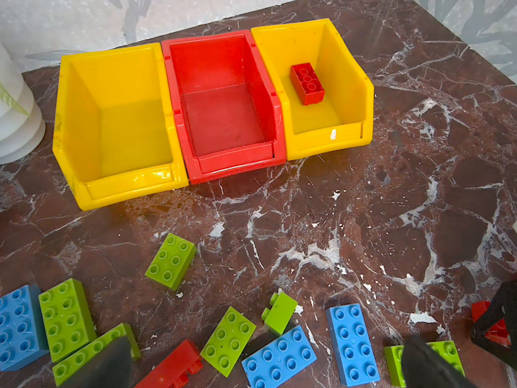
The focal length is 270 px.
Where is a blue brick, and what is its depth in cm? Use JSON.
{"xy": [357, 369], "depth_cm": 25.2}
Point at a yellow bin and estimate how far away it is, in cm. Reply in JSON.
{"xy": [116, 147], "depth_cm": 37.3}
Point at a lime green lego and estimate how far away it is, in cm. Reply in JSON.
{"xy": [222, 350], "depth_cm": 25.5}
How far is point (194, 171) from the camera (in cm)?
31.9
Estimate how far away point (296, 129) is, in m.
0.399
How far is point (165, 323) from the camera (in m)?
0.280
